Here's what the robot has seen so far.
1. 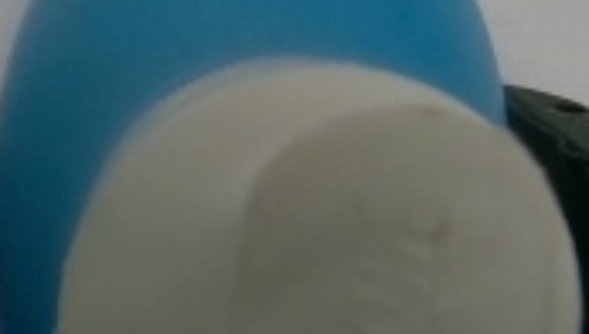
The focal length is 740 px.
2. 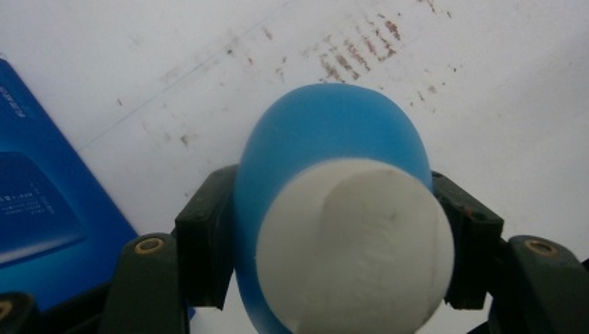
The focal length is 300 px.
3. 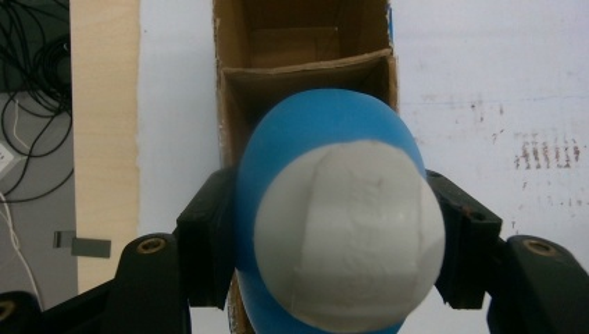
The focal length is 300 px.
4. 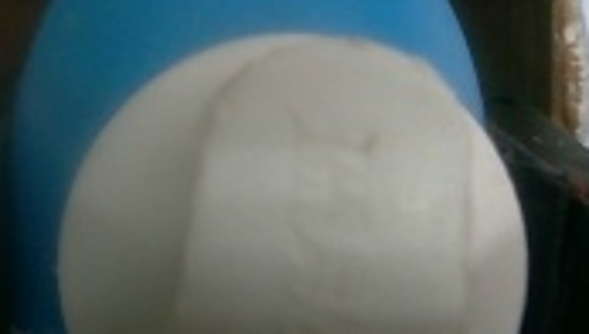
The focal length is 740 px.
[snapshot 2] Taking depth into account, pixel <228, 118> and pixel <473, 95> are 190 millimeters apart.
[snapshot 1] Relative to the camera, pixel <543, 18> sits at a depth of 248 millimeters.
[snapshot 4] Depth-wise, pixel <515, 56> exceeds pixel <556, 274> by 38 millimeters.
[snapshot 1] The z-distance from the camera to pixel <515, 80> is 253 millimeters.
